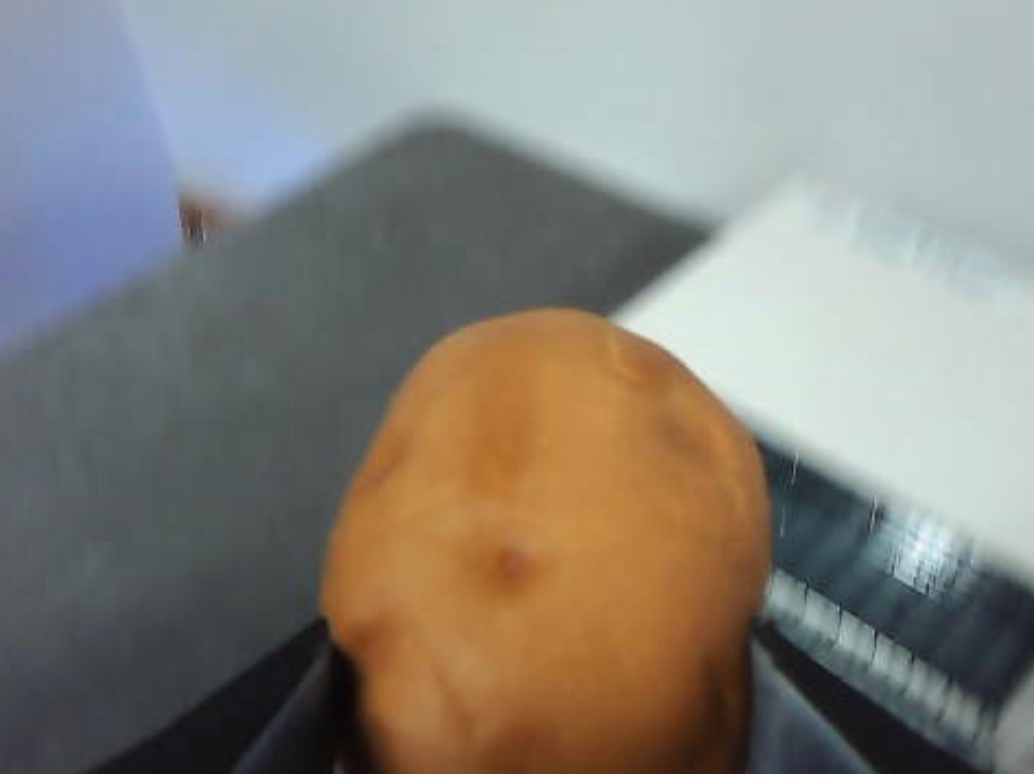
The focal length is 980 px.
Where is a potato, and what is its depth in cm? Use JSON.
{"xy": [547, 558], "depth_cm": 10.8}
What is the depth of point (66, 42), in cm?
136.2
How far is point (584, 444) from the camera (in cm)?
11.8
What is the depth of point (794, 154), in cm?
86.4
